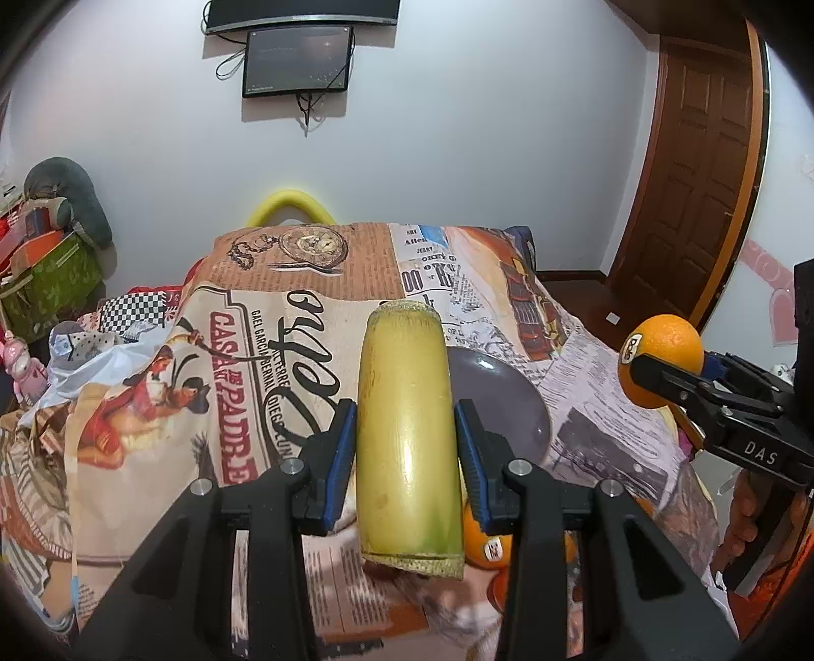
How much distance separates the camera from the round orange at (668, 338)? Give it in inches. The camera is 5.2 inches from the round orange at (668, 338).
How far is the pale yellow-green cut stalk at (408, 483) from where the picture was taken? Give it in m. Roughly 0.088 metres.
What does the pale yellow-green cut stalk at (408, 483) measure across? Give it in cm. It's about 3.4 centimetres across.
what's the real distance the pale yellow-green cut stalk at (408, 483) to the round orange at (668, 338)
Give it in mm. My estimate is 159 millimetres.
